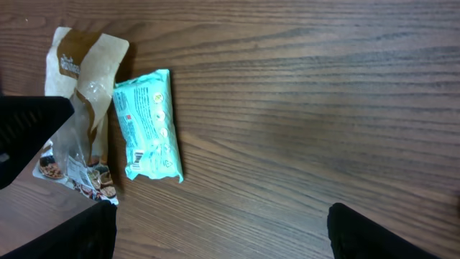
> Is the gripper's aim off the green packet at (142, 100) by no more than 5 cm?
No
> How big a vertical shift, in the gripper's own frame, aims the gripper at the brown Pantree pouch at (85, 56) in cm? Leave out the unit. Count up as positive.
+3.6
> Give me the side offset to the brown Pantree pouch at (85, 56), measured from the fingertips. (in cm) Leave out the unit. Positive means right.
-16.6
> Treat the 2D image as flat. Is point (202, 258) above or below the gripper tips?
Below
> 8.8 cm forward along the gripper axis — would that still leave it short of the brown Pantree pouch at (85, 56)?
Yes
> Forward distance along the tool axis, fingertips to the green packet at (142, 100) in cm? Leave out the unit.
17.2
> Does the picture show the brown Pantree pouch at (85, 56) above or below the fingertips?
Above
